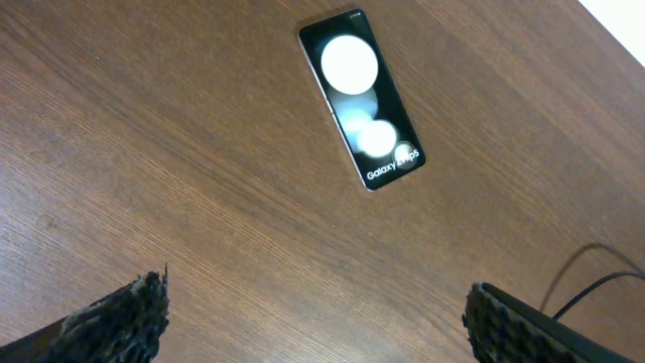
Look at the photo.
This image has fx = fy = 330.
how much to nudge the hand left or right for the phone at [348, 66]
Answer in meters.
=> 0.024 meters to the right
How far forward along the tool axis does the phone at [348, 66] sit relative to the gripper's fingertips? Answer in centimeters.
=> 25.6 centimeters
